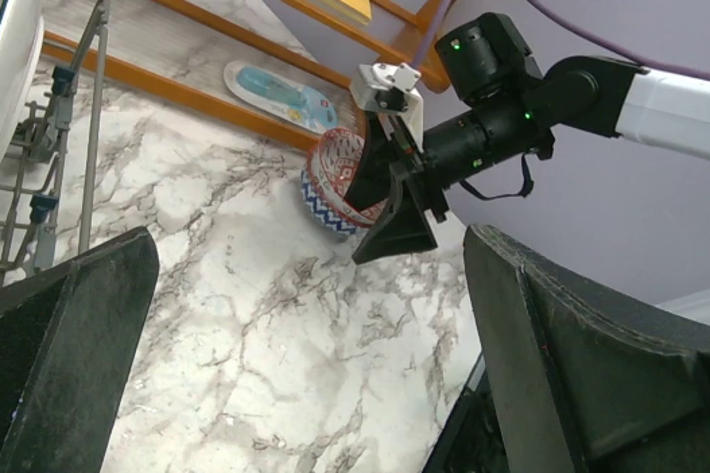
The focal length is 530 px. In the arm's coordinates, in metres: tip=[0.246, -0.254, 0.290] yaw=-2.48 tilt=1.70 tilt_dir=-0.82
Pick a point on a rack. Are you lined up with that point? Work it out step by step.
Rack: pixel (14, 228)
Where the gripper would land if lowered straight down: below the image
Offset right in the image ~ -0.091 m
Offset up in the image ~ 0.162 m
Image right, in the arm's axes = (cos(yaw), sin(yaw)) = (cos(-2.48), sin(-2.48)) = (-0.789, -0.614)
Image up, in the arm's axes = (-sin(yaw), cos(yaw)) = (0.614, -0.789)
Move = offset right * image right + offset up * image up = -0.091 * (-0.789, -0.614) + 0.162 * (0.614, -0.789) = (0.171, -0.072) m
Target = tip + move = (0.246, -0.254) + (0.171, -0.072) = (0.417, -0.326) m
Length of the move = sqrt(0.171**2 + (-0.072)**2) = 0.186 m
Lined up (within 0.02 m)? 0.186 >= 0.02, so no
